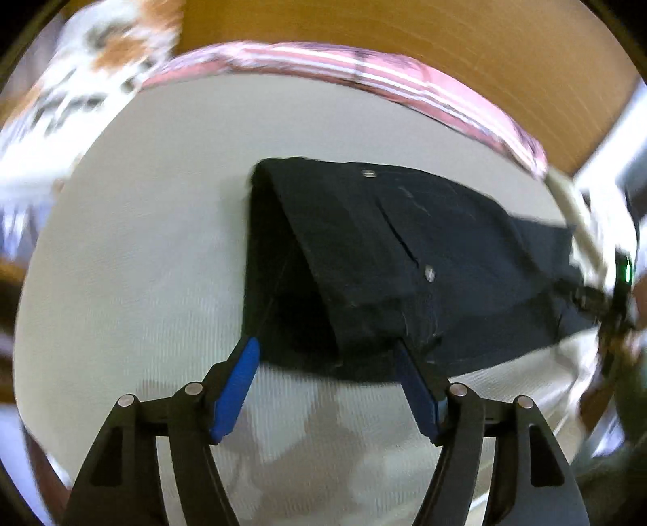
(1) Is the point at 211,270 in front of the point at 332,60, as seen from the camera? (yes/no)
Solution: Yes
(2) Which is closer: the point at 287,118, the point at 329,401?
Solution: The point at 329,401
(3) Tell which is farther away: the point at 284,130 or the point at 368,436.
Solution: The point at 284,130
